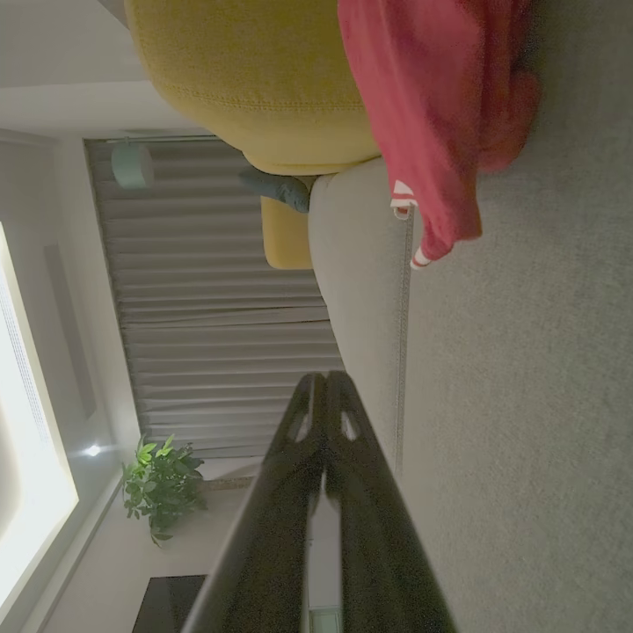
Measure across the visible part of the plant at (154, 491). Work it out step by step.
Real span ≈ 69.8 cm
Endpoints: (128, 513), (195, 458)
Span in pixels = √((195 − 128)² + (513 − 458)²) = 87 px
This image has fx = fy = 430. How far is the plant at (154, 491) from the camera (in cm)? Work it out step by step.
Distance = focal length × real span ÷ span in pixels = 430 × 69.8 ÷ 87 = 345.0 cm
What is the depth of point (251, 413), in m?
4.35
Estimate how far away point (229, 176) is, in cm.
362.5
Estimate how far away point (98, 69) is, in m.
1.61
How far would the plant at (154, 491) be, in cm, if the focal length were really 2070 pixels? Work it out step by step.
Distance = focal length × real span ÷ span in pixels = 2070 × 69.8 ÷ 87 = 1660.8 cm
